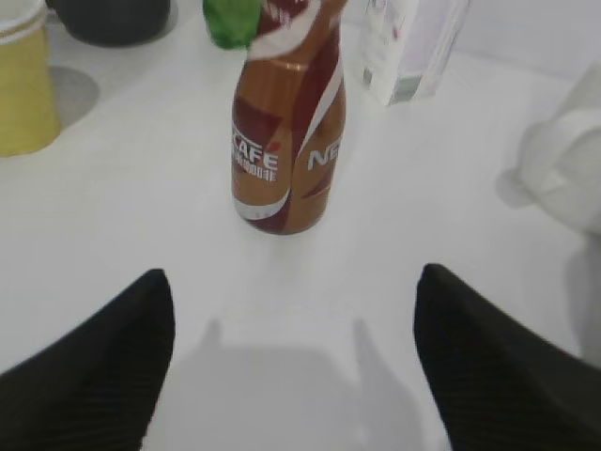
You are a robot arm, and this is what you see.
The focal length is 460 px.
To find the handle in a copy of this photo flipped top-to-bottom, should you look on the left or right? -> right
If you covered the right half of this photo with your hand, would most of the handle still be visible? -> no
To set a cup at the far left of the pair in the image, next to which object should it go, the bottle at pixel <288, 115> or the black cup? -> the black cup
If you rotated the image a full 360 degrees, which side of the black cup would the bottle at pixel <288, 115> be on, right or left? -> right
